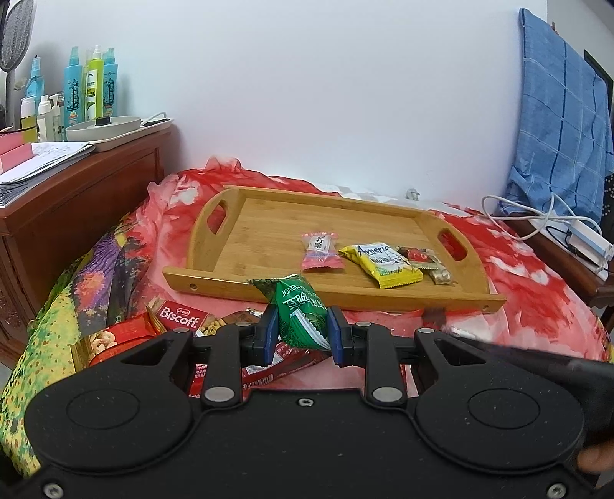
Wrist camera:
Report the depth value at the green snack packet located at (299, 307). Report lengths in mm.
Around 138 mm.
From the camera's point of view, how much farther is the red floral bedspread located at (537, 292) than the Biscoff pack located at (180, 317) (mm)?
Around 114 mm.
What's the camera's distance to the wooden tray located at (269, 227) (mm)?
Around 398 mm.
Find the distance between the pink candy located at (321, 251) and the camera. Report lengths in mm.
Around 318 mm.
farther from camera: the spot at (287, 206) than the yellow packet located at (384, 263)? Answer yes or no.
Yes.
How much distance lies between the pink candy located at (321, 251) and the red floral bedspread located at (537, 292), point to point (mm)?
Around 373 mm.
